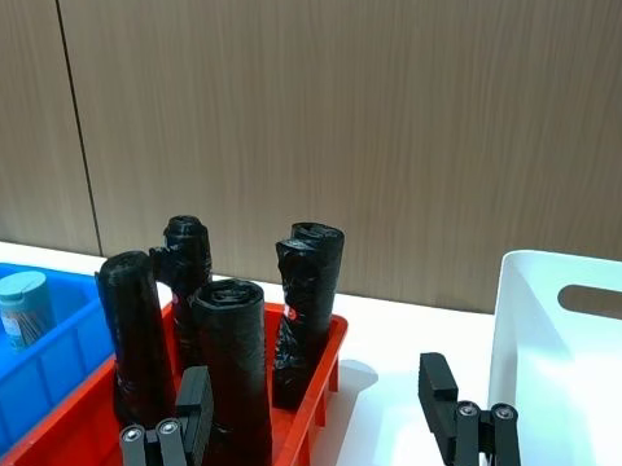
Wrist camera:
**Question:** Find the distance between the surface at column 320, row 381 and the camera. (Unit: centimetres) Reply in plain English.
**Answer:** The range from the camera to the surface at column 320, row 381 is 39.9 cm.

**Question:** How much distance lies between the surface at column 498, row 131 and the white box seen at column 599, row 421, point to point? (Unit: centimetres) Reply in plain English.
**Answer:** The distance separating the surface at column 498, row 131 and the white box seen at column 599, row 421 is roughly 28.8 cm.

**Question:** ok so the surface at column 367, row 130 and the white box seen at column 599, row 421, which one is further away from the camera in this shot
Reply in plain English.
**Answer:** From the camera's viewpoint, the farther of the surface at column 367, row 130 and the white box seen at column 599, row 421 is the surface at column 367, row 130.

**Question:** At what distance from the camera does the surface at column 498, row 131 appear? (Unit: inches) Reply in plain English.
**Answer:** Looking through the camera, the surface at column 498, row 131 is about 20.9 in away.

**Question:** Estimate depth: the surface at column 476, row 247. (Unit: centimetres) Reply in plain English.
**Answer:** The surface at column 476, row 247 has a depth from the camera of 58.8 cm.

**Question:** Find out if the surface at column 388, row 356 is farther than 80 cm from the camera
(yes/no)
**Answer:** No

